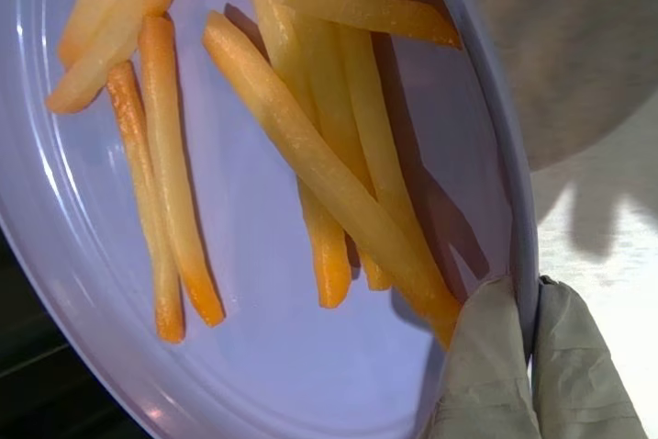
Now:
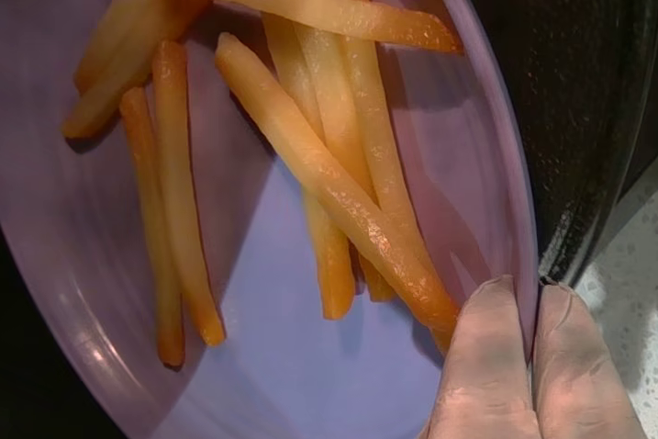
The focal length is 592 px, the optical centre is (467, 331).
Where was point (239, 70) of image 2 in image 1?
moved
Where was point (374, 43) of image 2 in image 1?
moved
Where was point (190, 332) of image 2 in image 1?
moved
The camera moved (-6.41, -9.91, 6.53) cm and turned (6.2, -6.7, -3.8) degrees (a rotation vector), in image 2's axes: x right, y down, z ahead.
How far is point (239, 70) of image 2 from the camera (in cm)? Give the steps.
Match in image 1: it moved, so can't triangulate
Estimated depth ≈ 14.4 cm
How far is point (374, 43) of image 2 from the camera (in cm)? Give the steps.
Match in image 1: it moved, so can't triangulate
Estimated depth ≈ 13.6 cm
